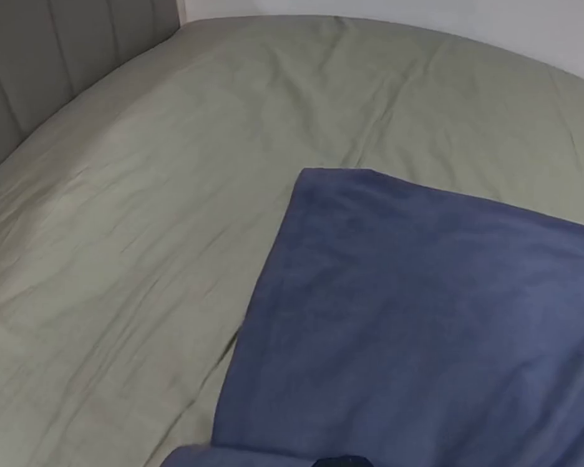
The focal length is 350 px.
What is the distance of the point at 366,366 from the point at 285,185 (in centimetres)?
18.9

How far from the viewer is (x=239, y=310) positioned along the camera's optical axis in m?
0.234

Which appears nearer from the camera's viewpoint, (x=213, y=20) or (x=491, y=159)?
(x=491, y=159)

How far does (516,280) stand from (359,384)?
0.481 feet

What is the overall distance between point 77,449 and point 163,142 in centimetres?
33.3

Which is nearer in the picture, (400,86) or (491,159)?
(491,159)

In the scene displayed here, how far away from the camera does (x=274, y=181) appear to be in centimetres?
33.3

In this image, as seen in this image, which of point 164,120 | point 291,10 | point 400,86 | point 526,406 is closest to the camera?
point 526,406

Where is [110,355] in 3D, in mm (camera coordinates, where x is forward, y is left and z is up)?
(214, 126, -76)

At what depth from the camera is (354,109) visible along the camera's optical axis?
17.18 inches

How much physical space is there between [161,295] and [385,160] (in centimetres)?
24.7

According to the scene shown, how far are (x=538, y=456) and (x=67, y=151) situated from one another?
1.925 ft

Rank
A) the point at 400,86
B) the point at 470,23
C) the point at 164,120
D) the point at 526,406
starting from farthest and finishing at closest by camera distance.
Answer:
the point at 470,23
the point at 400,86
the point at 164,120
the point at 526,406

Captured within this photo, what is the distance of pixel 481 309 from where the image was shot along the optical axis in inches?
8.33

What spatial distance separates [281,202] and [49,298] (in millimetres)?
215

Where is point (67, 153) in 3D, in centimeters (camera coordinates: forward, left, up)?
(42.4, 30.2, 12.2)

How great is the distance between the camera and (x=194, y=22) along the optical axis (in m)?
0.920

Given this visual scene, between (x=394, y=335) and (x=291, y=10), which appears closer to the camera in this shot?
(x=394, y=335)

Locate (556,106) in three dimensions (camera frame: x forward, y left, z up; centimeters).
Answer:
(52.7, -47.8, 27.3)

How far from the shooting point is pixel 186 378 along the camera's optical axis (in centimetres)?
20.0

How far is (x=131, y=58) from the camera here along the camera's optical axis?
732mm

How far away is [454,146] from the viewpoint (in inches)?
14.97

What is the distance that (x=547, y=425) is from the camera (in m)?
0.149
